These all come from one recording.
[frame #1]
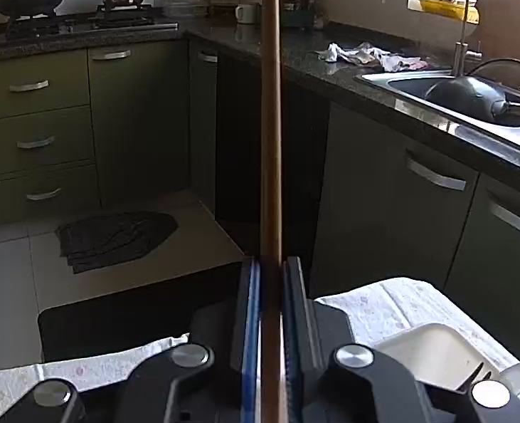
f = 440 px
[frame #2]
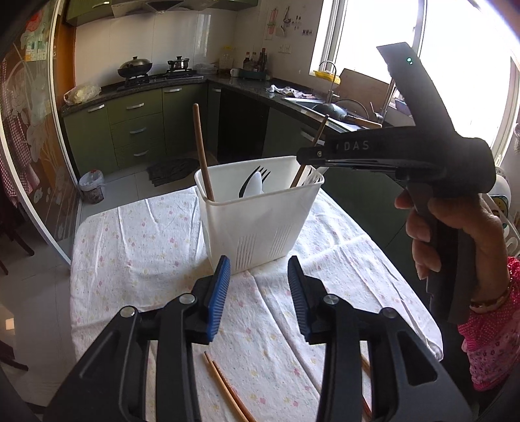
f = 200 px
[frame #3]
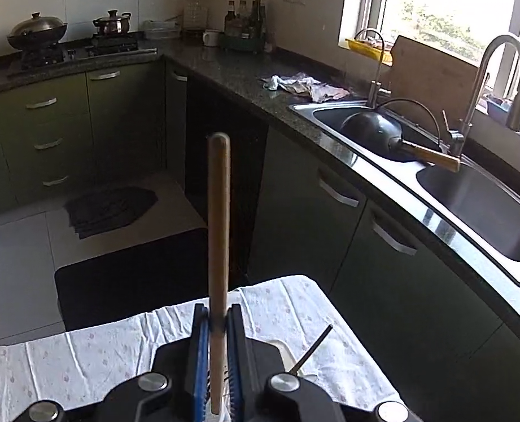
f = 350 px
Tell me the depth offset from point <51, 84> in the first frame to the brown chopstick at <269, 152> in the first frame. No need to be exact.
Around -1.3m.
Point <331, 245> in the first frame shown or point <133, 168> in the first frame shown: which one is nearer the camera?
Point <331, 245> in the first frame shown.
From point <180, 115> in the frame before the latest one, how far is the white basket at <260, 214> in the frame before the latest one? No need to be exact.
Around 1.7m.
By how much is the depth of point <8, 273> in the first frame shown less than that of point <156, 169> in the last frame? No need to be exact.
0.5m.
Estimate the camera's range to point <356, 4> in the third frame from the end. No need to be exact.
Around 1.5m.
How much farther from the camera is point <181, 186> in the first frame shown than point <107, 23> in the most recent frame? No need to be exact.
0.4m.
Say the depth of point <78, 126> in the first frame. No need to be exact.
Around 1.6m.
